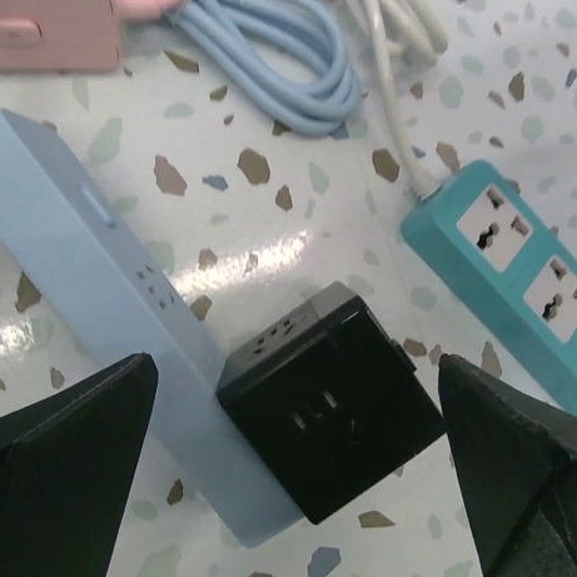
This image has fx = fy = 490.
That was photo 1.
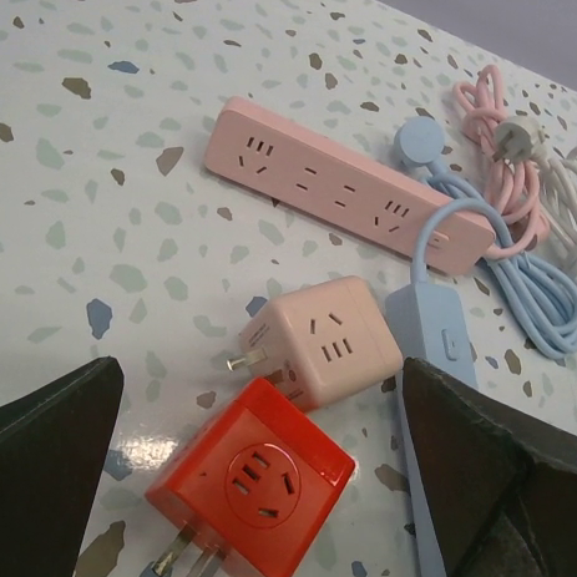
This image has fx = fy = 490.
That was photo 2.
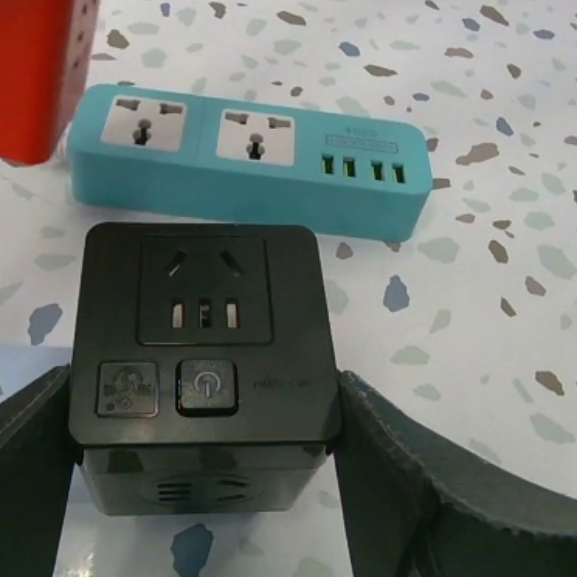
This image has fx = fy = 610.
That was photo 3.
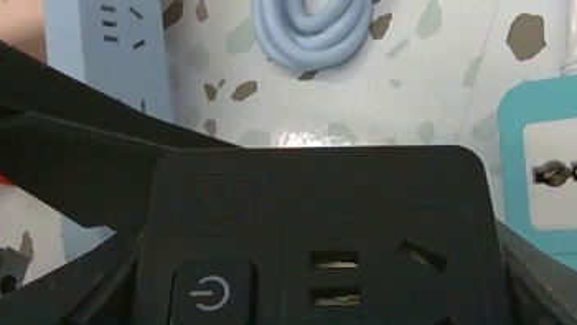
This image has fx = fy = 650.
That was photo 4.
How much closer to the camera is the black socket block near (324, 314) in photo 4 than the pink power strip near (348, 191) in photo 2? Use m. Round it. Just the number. 0.22
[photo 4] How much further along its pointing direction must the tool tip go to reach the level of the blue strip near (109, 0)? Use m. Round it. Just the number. 0.13
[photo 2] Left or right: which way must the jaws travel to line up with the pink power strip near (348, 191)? right
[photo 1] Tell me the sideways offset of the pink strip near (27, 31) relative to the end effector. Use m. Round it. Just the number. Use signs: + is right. -0.11
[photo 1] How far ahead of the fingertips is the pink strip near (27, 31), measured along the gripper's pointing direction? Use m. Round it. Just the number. 0.12
